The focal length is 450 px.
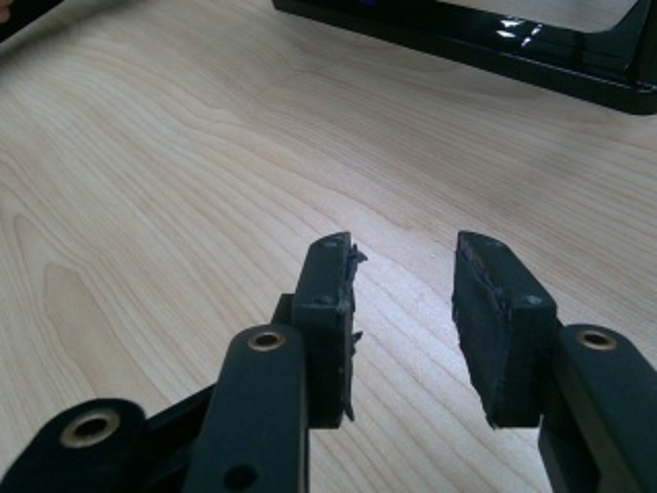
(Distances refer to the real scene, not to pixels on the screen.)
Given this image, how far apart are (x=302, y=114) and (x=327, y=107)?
0.57 inches

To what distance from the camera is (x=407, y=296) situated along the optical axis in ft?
0.559

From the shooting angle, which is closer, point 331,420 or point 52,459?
point 52,459

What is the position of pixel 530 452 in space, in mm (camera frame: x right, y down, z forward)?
(61, 63, 130)

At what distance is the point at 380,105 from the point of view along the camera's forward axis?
0.768 ft

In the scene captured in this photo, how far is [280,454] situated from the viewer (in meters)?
0.052

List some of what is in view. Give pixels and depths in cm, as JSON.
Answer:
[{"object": "light wooden table", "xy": [140, 206], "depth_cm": 25.3}]

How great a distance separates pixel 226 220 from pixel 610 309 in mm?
170

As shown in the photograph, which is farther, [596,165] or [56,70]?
[56,70]

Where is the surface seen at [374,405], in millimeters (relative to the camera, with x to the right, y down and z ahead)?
(16, 55, 153)

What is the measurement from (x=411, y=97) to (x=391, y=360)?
0.140m

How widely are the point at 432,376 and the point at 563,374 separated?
0.294 feet

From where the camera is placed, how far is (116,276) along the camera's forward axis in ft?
0.753

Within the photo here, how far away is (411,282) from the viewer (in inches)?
6.81

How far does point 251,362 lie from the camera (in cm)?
6.8

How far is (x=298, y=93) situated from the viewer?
26.2cm

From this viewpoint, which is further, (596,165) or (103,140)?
(103,140)

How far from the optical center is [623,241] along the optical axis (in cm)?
15.3
